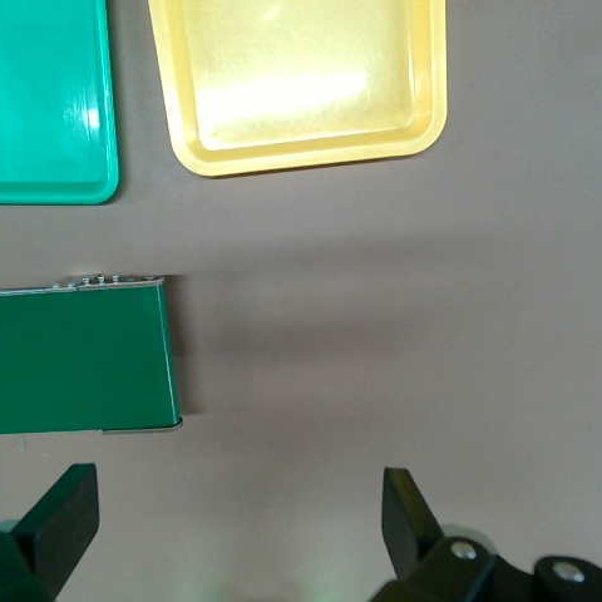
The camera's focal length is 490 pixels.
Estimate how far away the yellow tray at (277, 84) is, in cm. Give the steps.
True size ≈ 26.6 cm
Opposite edges: (163, 87), (445, 87)
Size in the image = 445 - 163 = 282 px
Depth = focal length * true size / size in the image = 490 * 26.6 / 282 = 46.2 cm
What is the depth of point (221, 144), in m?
0.494
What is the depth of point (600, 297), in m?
0.529
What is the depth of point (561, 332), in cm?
54.0
